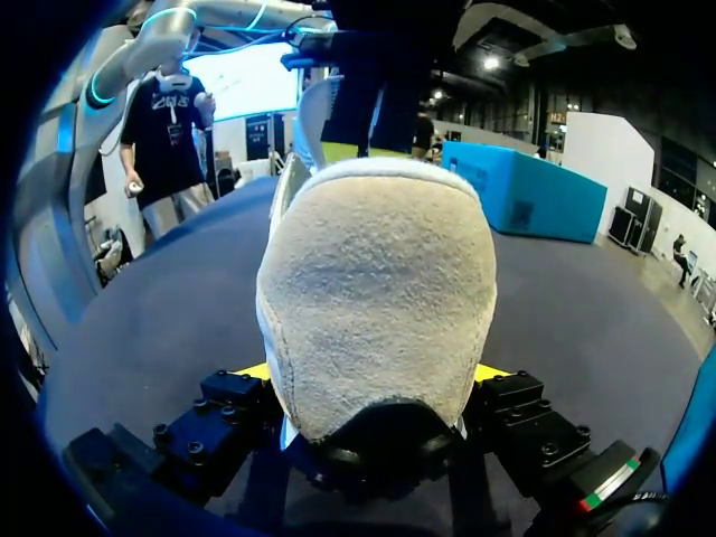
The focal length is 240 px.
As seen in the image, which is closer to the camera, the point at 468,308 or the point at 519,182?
the point at 468,308

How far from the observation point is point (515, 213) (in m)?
0.33

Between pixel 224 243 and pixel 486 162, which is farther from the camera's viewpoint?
pixel 486 162

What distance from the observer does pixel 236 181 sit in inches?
127.72

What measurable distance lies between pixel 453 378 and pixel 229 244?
1.089ft

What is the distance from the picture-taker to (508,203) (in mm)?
325

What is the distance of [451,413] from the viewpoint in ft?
0.20

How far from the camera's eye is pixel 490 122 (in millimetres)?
5110

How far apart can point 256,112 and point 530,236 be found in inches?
77.13

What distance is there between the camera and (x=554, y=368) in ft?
0.43

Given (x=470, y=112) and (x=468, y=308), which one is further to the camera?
(x=470, y=112)

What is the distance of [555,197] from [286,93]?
1.94m

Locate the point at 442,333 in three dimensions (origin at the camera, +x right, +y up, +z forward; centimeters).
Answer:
(1.8, -1.6, 5.9)

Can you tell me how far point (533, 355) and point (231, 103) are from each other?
7.057 ft

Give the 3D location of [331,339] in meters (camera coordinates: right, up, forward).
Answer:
(-0.011, -0.016, 0.057)

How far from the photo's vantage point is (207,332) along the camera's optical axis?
0.15 m

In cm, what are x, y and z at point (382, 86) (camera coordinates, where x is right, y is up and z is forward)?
(0.5, 10.1, 9.6)

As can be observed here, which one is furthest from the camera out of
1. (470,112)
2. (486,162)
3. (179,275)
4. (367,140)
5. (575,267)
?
(470,112)

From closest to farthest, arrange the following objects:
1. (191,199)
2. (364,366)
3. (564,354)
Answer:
(364,366)
(564,354)
(191,199)

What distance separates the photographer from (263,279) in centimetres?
6.3

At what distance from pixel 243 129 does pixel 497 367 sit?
551.1 cm

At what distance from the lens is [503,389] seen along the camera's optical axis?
0.07m
